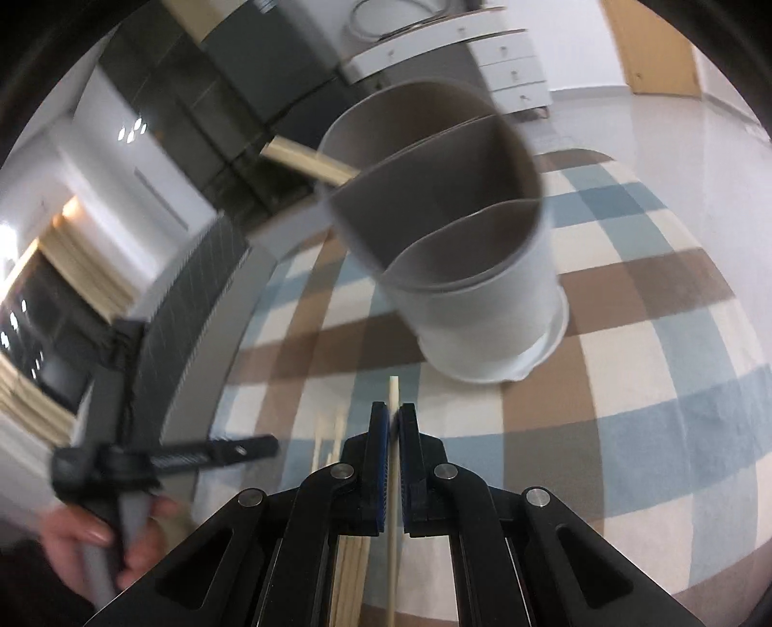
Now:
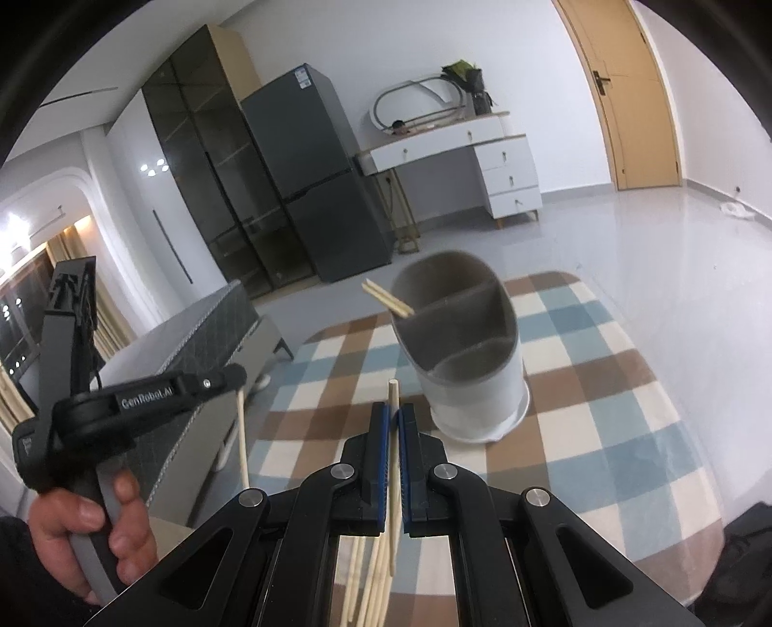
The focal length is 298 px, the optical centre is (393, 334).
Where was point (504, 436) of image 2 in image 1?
[531, 373]
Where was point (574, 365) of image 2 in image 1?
[626, 262]
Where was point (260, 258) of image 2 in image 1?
[252, 188]
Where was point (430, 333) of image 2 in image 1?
[390, 206]
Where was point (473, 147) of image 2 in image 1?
[467, 43]
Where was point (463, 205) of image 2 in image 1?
hidden
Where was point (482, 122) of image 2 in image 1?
[474, 17]
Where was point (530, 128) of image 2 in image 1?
[530, 24]
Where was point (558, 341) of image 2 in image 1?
[597, 228]
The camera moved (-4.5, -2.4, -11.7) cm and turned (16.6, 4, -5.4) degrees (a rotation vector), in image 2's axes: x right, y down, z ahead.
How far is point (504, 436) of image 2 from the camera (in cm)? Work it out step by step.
Match in image 1: (531, 373)
Lens distortion: too large to triangulate
Estimated depth ≈ 29.7 cm
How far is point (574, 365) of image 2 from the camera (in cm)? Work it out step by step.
Match in image 1: (626, 262)
Lens distortion: too large to triangulate
Estimated depth ≈ 33.1 cm
